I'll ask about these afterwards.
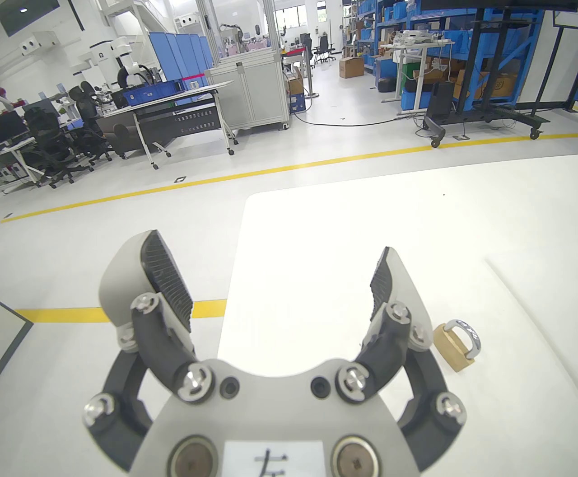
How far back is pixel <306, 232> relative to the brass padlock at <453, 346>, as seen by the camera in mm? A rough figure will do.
187 millimeters
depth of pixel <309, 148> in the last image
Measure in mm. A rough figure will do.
2361 millimeters
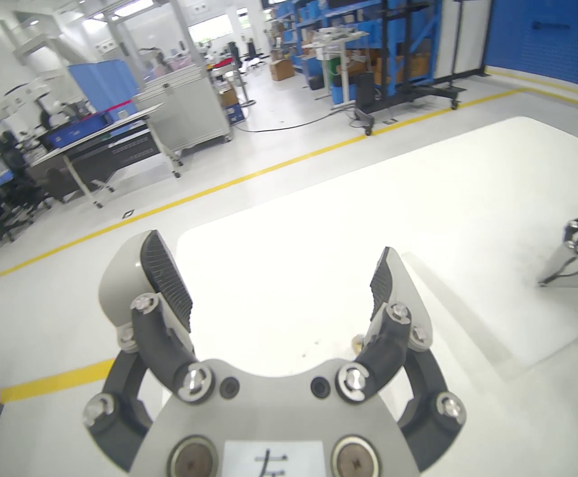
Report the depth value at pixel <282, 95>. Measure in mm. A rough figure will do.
3897 millimeters
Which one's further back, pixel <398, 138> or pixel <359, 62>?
pixel <359, 62>
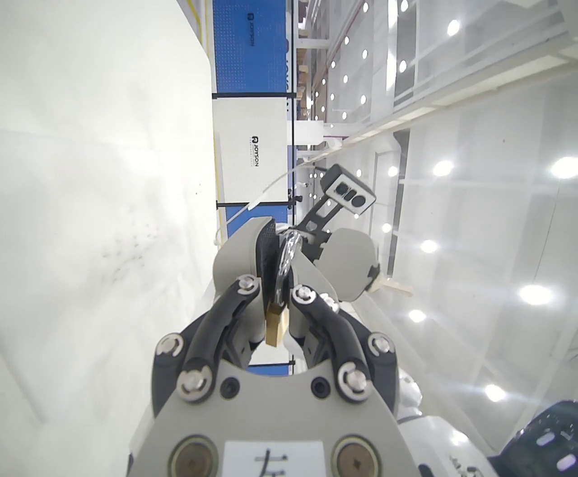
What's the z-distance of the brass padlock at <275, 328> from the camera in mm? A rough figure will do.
138 millimeters
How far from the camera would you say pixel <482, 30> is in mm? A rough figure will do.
2852 millimeters
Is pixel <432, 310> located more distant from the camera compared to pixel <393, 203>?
no
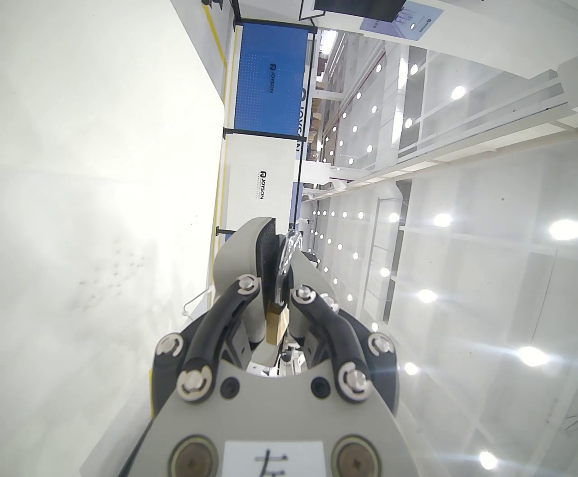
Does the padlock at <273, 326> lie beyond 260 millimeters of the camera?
no
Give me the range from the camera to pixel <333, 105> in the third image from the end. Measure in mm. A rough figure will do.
2928 millimeters
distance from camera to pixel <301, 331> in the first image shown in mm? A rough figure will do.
282 millimeters
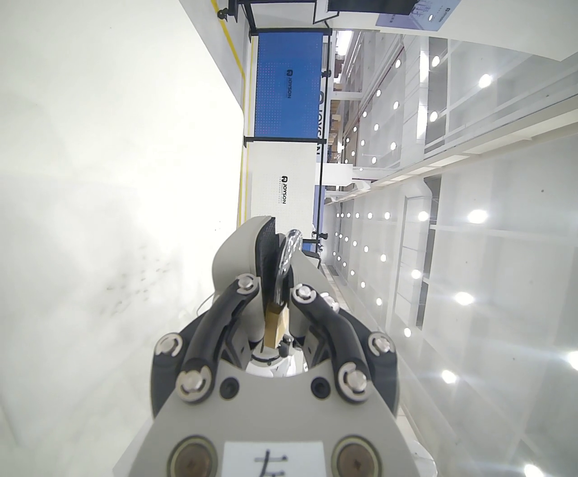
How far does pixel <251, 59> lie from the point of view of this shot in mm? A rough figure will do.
2585 millimeters
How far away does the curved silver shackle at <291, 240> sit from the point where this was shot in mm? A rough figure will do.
146 millimeters
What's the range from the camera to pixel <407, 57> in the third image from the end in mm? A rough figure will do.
4351 millimeters
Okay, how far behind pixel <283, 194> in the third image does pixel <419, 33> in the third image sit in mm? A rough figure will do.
1345 millimeters
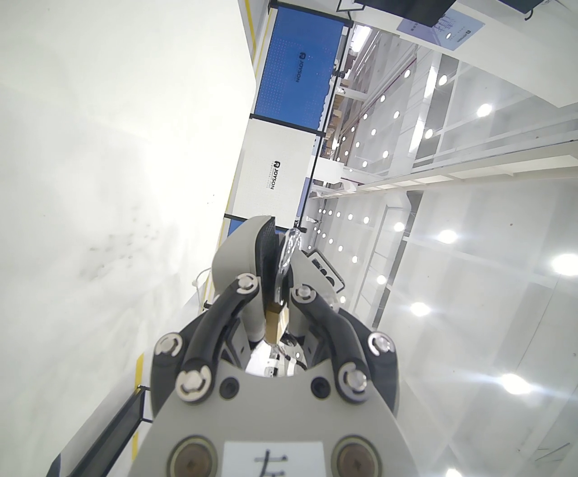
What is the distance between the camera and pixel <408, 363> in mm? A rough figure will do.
6988 millimeters
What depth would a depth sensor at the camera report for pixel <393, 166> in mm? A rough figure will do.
8096 millimeters
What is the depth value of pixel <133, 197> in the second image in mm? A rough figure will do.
2440 millimeters
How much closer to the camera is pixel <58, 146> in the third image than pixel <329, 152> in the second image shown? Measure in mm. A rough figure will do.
1852 millimeters
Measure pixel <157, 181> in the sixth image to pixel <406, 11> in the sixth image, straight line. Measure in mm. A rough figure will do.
2903 millimeters
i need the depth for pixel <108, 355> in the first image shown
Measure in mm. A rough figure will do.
1052 millimeters
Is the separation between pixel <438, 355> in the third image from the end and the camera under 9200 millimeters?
yes
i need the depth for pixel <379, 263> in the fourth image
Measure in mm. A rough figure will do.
5936 millimeters
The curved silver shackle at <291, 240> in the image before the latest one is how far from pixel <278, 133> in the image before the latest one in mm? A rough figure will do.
2442 millimeters
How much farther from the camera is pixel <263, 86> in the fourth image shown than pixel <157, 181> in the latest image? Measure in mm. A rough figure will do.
2182 millimeters
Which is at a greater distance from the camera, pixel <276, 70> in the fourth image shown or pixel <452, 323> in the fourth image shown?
pixel <452, 323> in the fourth image shown
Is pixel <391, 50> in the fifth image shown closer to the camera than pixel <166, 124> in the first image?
no
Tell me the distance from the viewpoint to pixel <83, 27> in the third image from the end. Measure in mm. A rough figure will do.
176 millimeters
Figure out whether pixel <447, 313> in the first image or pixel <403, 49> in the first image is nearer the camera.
pixel <447, 313> in the first image
